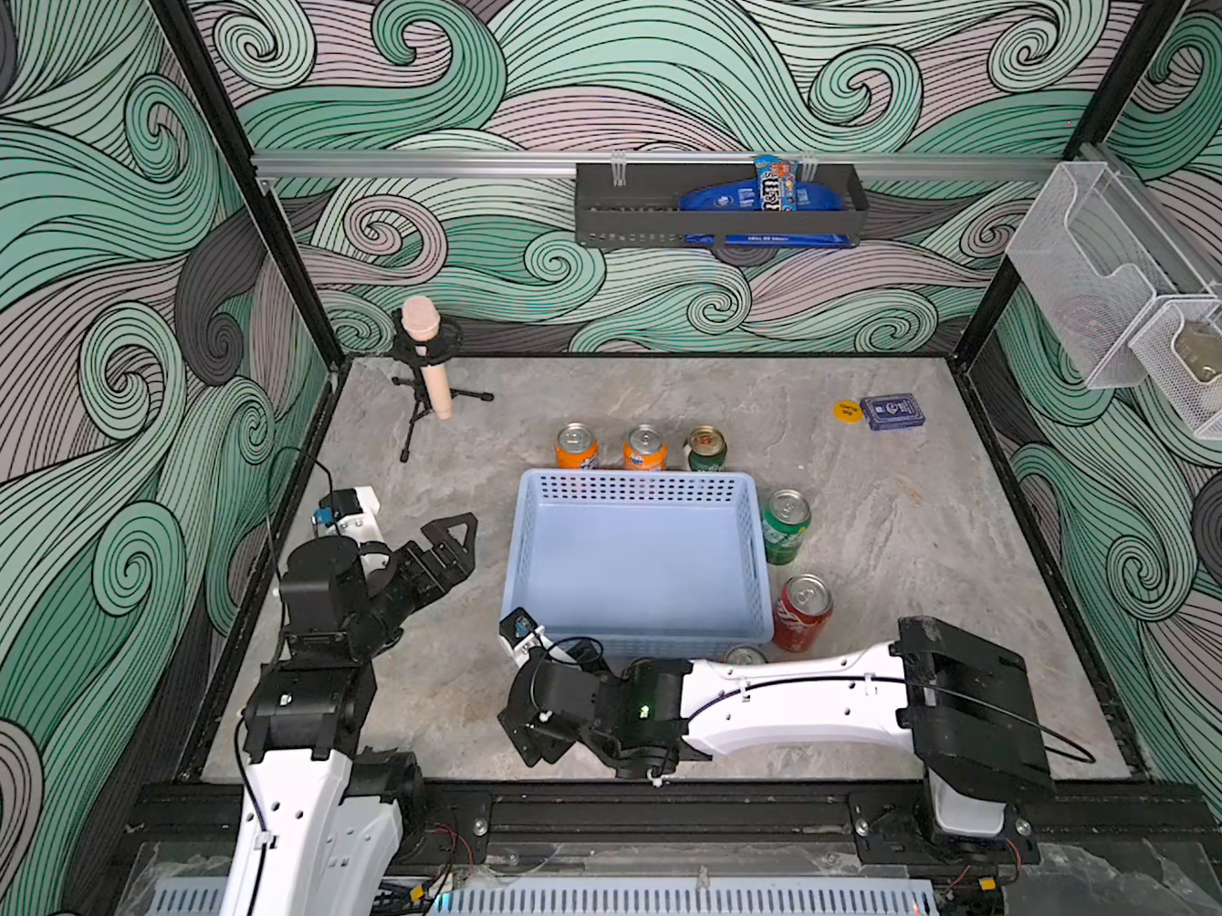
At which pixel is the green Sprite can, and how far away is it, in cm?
(786, 520), 89.0 cm
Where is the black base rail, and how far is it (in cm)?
(723, 824), 76.2 cm
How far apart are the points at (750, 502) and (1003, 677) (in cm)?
47.8
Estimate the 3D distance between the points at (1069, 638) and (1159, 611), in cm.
10.9
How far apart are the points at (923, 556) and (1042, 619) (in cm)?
16.7
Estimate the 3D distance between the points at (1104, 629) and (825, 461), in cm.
43.7
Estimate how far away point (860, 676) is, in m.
0.47
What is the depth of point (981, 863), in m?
0.63
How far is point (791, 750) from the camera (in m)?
0.81
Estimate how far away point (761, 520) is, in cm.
92.0
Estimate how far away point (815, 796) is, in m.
0.78
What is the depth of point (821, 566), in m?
0.97
